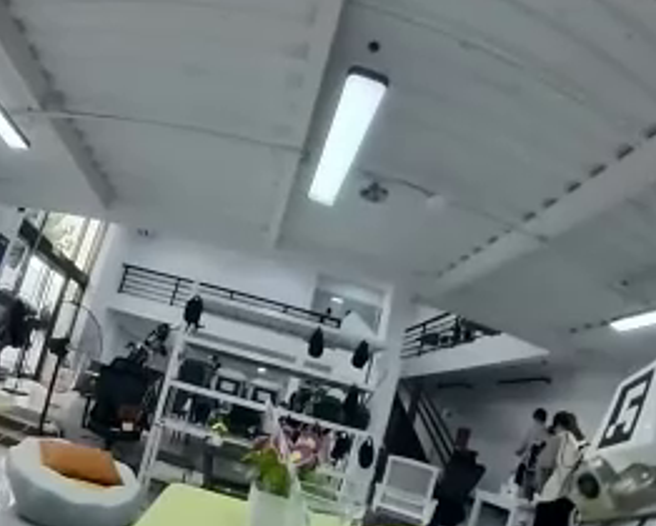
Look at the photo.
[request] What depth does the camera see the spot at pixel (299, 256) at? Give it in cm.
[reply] Its depth is about 425.5 centimetres.
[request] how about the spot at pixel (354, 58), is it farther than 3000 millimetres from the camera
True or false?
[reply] false
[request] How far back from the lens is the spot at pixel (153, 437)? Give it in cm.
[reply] The camera is 252.5 centimetres from the spot at pixel (153, 437).
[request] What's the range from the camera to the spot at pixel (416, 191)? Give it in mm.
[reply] 3082 millimetres.
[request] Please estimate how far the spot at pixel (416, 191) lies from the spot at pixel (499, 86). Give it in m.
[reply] About 1.045 metres.
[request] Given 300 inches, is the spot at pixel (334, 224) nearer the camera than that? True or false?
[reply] true
